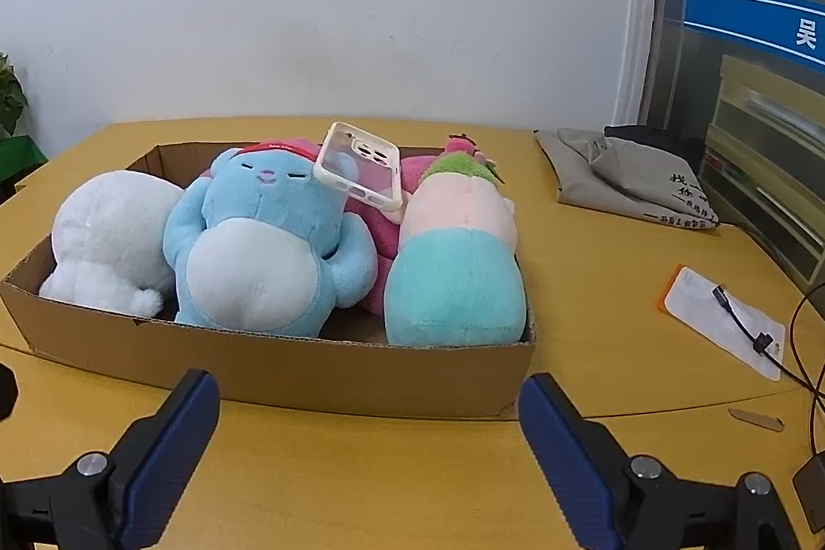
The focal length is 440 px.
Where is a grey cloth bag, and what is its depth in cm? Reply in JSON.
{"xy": [604, 173], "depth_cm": 63.6}
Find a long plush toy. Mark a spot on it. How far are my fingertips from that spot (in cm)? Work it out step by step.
Where the fingertips would meet: pixel (370, 372), depth ≈ 12.9 cm
Long plush toy: pixel (264, 250), depth ≈ 30.8 cm
Ahead = object depth − fingertip depth = 30.8 − 12.9 = 17.9 cm
Right of the fingertips ≈ -7.5 cm
Down from the fingertips ≈ -3.8 cm
Total distance = √(ahead² + right² + down²) = √(17.9² + (-7.5)² + (-3.8)²) = 19.8 cm
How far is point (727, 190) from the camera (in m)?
0.66
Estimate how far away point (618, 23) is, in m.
0.80
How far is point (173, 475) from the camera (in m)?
0.08
